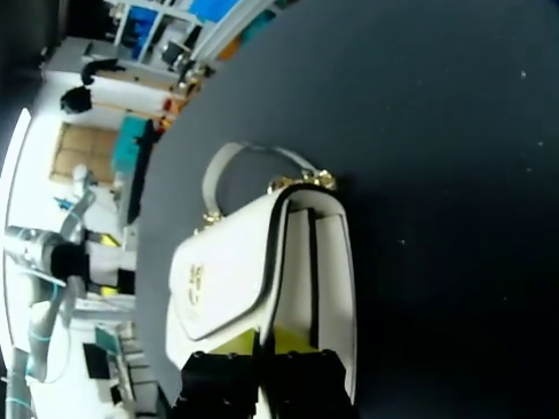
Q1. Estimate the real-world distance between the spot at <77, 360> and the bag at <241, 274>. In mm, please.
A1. Roughly 3659 mm.

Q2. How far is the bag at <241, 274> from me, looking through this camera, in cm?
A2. Looks like 11.9 cm.

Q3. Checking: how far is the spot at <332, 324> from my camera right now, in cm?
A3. Somewhere near 11.3 cm.

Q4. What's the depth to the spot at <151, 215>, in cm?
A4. Roughly 61.0 cm from the viewpoint.

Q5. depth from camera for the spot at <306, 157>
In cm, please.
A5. The depth is 18.9 cm.

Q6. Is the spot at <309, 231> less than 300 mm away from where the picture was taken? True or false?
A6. True.

